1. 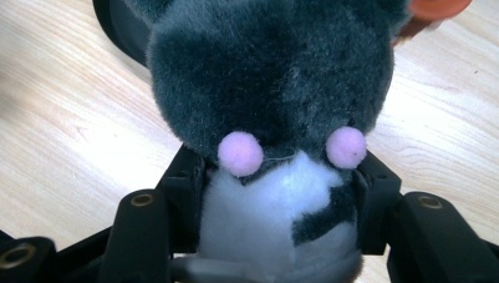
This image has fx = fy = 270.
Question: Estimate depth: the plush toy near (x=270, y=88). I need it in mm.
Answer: 65 millimeters.

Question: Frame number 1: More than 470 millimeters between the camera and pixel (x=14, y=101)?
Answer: No.

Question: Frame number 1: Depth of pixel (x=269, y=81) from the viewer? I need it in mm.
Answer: 65 millimeters.

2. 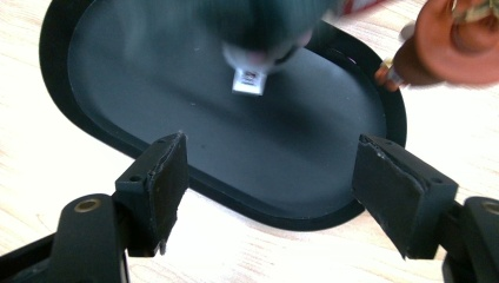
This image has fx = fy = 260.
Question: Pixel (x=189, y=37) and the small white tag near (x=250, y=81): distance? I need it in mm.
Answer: 66 millimeters.

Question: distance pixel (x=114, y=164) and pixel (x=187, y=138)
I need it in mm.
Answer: 71 millimeters.

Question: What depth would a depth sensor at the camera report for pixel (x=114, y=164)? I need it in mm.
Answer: 226 millimeters.

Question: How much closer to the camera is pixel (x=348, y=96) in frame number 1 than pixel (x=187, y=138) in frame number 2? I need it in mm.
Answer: 151 millimeters.

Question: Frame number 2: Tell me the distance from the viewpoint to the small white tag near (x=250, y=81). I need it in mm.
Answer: 218 millimeters.

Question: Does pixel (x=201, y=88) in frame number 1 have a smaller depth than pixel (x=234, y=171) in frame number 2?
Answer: Yes.

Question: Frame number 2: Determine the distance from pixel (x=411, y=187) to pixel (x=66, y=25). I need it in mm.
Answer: 278 millimeters.

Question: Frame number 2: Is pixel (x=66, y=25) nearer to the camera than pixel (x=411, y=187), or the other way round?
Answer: Pixel (x=411, y=187).

